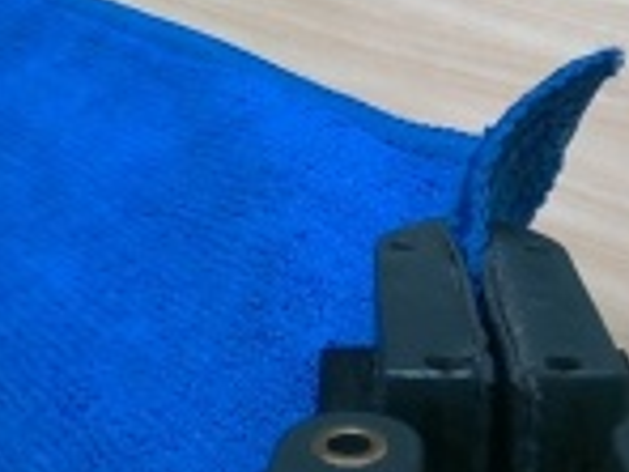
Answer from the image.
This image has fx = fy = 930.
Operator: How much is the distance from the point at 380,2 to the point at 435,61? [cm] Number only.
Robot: 6.6
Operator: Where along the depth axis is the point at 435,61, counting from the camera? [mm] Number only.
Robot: 444
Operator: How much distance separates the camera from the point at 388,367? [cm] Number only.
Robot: 7.9
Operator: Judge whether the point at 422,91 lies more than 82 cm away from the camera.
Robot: no
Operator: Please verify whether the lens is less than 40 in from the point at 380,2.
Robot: yes
